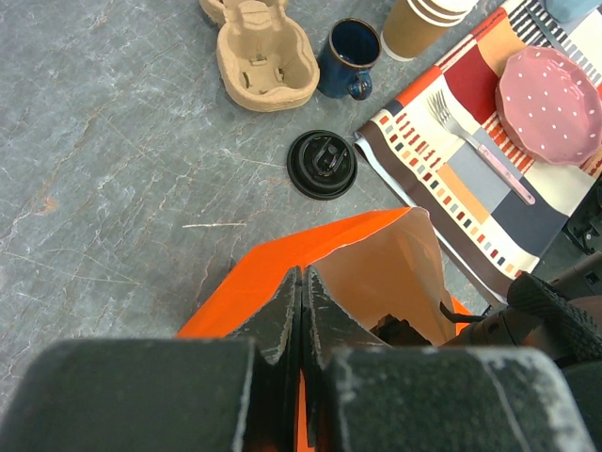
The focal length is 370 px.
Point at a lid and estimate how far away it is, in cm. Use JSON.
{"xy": [321, 160], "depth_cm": 44.6}
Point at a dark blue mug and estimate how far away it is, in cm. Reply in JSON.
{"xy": [350, 52], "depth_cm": 45.2}
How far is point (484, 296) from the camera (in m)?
0.486
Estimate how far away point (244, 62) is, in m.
0.437
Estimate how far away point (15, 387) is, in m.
0.339
